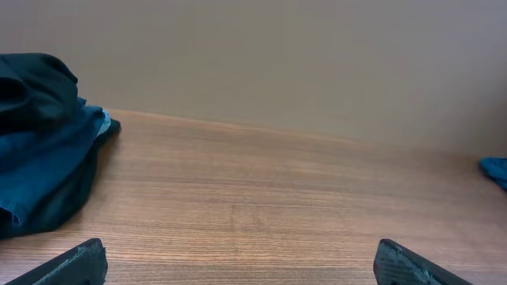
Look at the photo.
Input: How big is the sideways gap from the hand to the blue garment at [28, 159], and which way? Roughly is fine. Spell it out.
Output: left: twenty-three centimetres
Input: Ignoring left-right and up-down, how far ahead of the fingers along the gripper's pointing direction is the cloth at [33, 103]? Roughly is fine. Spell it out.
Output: twenty-one centimetres
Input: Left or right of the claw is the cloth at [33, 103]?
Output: left
